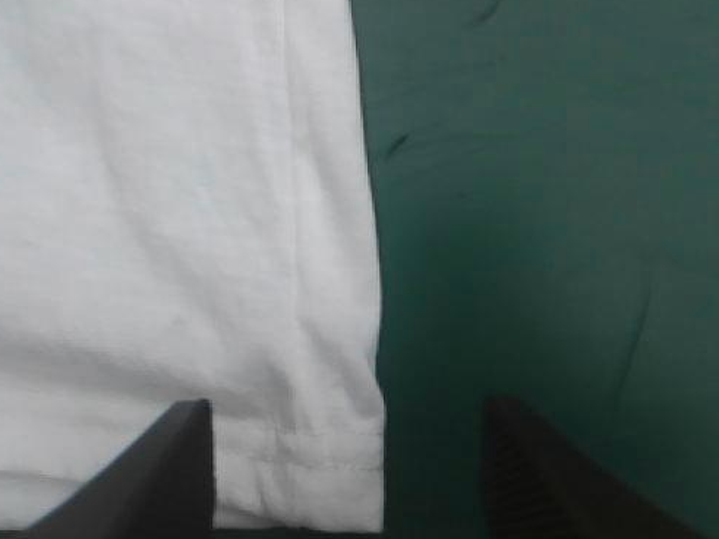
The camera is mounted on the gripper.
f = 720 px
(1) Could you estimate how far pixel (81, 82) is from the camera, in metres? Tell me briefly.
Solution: The z-distance from the camera to pixel (81, 82) is 0.154 m.
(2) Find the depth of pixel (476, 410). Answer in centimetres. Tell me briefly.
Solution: The estimated depth of pixel (476, 410) from the camera is 15.5 cm.
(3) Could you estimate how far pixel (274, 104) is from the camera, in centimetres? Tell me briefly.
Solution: From the viewpoint of this photo, pixel (274, 104) is 15.3 cm away.
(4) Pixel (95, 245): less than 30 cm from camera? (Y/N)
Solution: Y.
